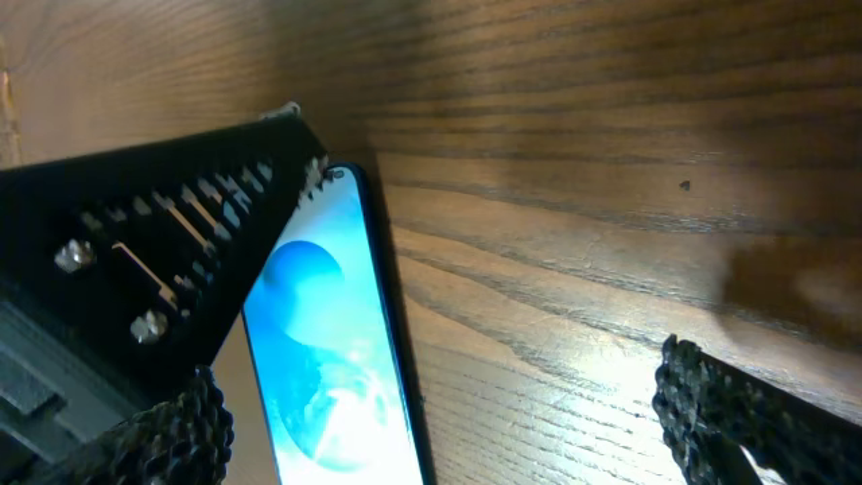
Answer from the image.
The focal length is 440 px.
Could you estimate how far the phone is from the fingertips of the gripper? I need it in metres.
0.11 meters.
